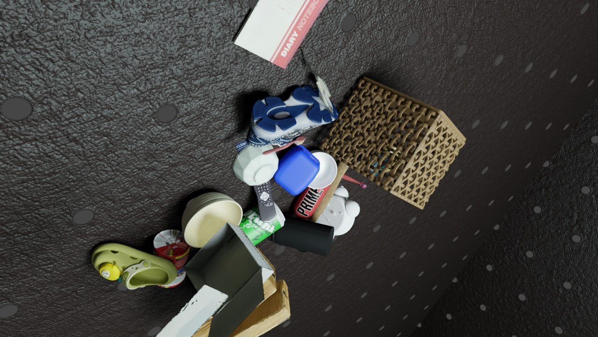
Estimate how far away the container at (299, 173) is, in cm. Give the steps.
Opposite edges: (310, 152), (281, 186)
Real size parallel to the image plane ~ 11.7 cm
Apparent size = sqrt((310 - 281)**2 + (186 - 152)**2) = 45 px
Focal length ~ 430 px
Depth = focal length * real size / apparent size = 430 * 11.7 / 45 = 111.8 cm
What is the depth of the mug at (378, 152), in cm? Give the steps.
Opposite edges: (357, 158), (401, 158)
Real size parallel to the image plane ~ 13.1 cm
Apparent size = 401 - 357 = 44 px
Depth = focal length * real size / apparent size = 430 * 13.1 / 44 = 128.0 cm
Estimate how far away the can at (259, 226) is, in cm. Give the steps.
Opposite edges: (244, 233), (279, 208)
Real size parallel to the image plane ~ 11.6 cm
Apparent size = sqrt((279 - 244)**2 + (233 - 208)**2) = 43 px
Depth = focal length * real size / apparent size = 430 * 11.6 / 43 = 116.0 cm
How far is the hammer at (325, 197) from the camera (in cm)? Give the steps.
Opposite edges: (345, 164), (308, 221)
Real size parallel to the image plane ~ 20.4 cm
Apparent size = sqrt((345 - 308)**2 + (221 - 164)**2) = 68 px
Depth = focal length * real size / apparent size = 430 * 20.4 / 68 = 129.0 cm
